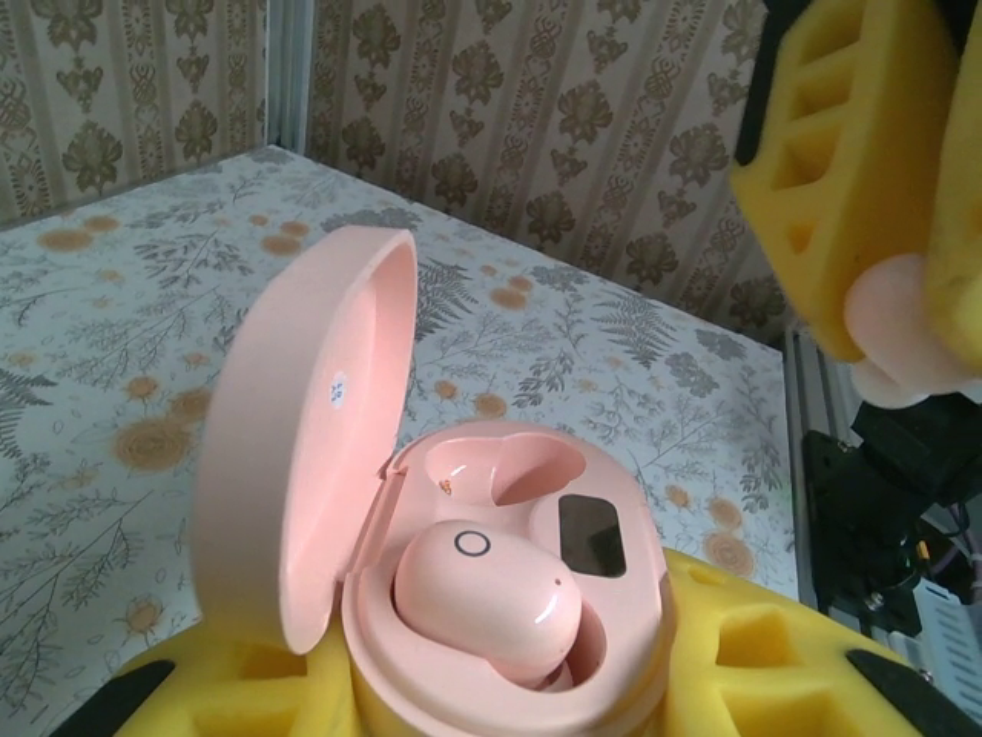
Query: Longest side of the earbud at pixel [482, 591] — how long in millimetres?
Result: 21
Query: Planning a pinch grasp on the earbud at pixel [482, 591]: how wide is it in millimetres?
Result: 14
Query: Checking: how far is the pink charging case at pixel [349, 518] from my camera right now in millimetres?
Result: 79
